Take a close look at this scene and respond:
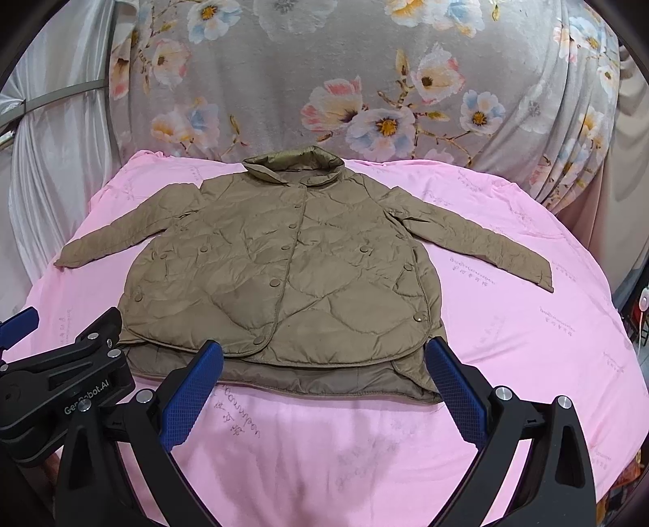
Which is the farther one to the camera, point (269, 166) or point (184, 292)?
point (269, 166)

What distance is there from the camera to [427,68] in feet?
1.566

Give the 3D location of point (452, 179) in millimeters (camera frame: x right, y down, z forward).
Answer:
(405, -297, 692)

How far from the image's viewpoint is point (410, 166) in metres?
0.723

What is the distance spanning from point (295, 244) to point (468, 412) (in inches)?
14.66

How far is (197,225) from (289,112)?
1.424 feet

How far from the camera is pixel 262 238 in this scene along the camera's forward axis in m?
0.423

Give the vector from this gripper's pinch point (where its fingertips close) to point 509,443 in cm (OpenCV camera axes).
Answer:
(4.9, 1.1, -8.7)

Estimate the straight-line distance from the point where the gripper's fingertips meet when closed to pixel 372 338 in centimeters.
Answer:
17.7

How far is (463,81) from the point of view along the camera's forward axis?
484mm

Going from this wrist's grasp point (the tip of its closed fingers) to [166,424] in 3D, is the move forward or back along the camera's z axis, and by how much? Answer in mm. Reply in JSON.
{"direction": "back", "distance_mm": 73}

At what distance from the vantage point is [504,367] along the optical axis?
264mm

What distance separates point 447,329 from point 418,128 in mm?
627

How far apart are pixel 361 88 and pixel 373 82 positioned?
3.9 cm

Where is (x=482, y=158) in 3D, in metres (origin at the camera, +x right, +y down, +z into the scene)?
(0.535, -0.391, 0.671)

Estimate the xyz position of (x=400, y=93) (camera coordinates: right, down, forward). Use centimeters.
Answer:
(21.0, -50.7, 55.5)

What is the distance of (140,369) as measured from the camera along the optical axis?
9.31 inches

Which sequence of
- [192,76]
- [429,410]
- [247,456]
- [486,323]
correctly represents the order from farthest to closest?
1. [192,76]
2. [486,323]
3. [429,410]
4. [247,456]

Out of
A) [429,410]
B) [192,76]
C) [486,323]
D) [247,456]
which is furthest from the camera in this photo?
[192,76]

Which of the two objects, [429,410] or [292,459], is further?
[429,410]

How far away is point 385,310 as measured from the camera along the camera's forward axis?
12.60 inches

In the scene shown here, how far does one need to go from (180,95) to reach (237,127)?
9.15 inches

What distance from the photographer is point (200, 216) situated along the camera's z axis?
47.3 centimetres

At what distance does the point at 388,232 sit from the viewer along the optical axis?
0.427m

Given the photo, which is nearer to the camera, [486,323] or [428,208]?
[486,323]

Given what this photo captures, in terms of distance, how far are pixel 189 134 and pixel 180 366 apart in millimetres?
747

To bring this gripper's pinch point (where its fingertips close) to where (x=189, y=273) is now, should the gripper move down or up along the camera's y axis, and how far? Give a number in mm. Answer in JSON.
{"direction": "up", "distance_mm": 35}
